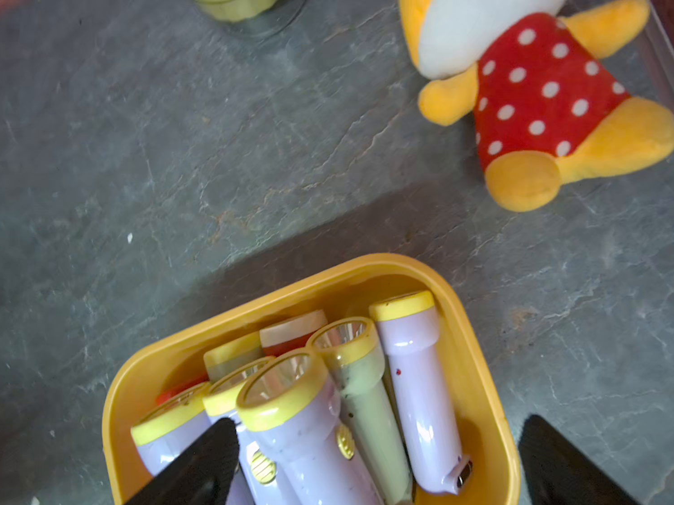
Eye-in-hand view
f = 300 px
how far left-right is the pale green flashlight relative to the hand
0.8 cm left
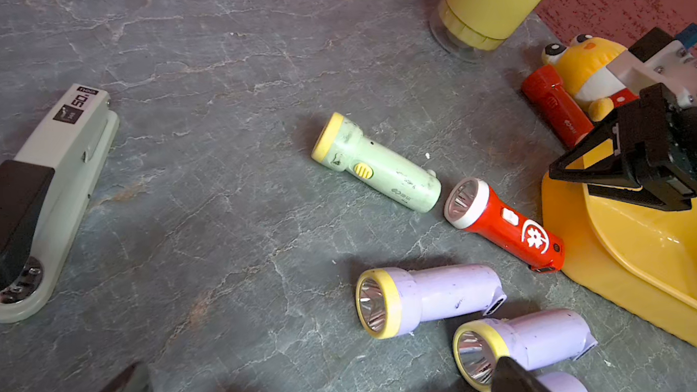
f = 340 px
how far left-right is the grey-white stapler at (x=31, y=206) relative to the hand
15.5 cm left
